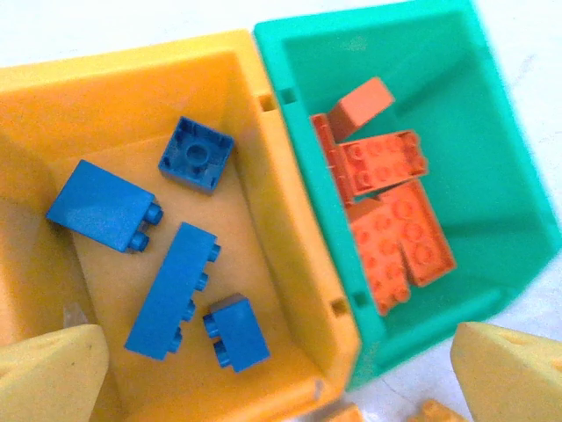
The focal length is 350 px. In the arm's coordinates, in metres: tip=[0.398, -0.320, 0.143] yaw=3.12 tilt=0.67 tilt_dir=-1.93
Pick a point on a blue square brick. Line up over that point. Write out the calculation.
Blue square brick: at (198, 151)
Going straight down, the gripper lands at: (235, 311)
Offset right in the image ≈ -0.020 m
Offset up in the image ≈ 0.085 m
Image right, in the arm's axes = (cos(yaw), sin(yaw)) = (cos(3.12), sin(3.12)) = (-1.000, 0.022)
Image up, in the arm's axes = (-sin(yaw), cos(yaw)) = (-0.022, -1.000)
Move = offset right × image right + offset up × image up = -0.020 × (-1.000, 0.022) + 0.085 × (-0.022, -1.000) = (0.018, -0.085) m
New position = tip + move = (0.398, -0.320) + (0.018, -0.085) = (0.416, -0.405) m
Length of the move = √(0.018² + (-0.085)²) = 0.087 m
Lined up before moving (within 0.02 m)? 0.087 ≥ 0.02, so no
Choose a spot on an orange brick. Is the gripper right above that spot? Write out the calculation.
Orange brick: at (367, 100)
Going straight down, the gripper lands at: (235, 311)
Offset right in the image ≈ 0.077 m
Offset up in the image ≈ 0.120 m
Image right, in the arm's axes = (cos(yaw), sin(yaw)) = (cos(3.12), sin(3.12)) = (-1.000, 0.022)
Image up, in the arm's axes = (-sin(yaw), cos(yaw)) = (-0.022, -1.000)
Move = offset right × image right + offset up × image up = 0.077 × (-1.000, 0.022) + 0.120 × (-0.022, -1.000) = (-0.080, -0.118) m
New position = tip + move = (0.398, -0.320) + (-0.080, -0.118) = (0.318, -0.438) m
Length of the move = √((-0.080)² + (-0.118)²) = 0.143 m
Lined up (within 0.02 m)? 0.143 ≥ 0.02, so no
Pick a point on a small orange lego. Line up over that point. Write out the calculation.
Small orange lego: at (375, 228)
Going straight down, the gripper lands at: (235, 311)
Offset right in the image ≈ 0.075 m
Offset up in the image ≈ 0.042 m
Image right, in the arm's axes = (cos(yaw), sin(yaw)) = (cos(3.12), sin(3.12)) = (-1.000, 0.022)
Image up, in the arm's axes = (-sin(yaw), cos(yaw)) = (-0.022, -1.000)
Move = offset right × image right + offset up × image up = 0.075 × (-1.000, 0.022) + 0.042 × (-0.022, -1.000) = (-0.076, -0.040) m
New position = tip + move = (0.398, -0.320) + (-0.076, -0.040) = (0.322, -0.360) m
Length of the move = √((-0.076)² + (-0.040)²) = 0.086 m
Lined up before moving (within 0.02 m)? 0.086 ≥ 0.02, so no
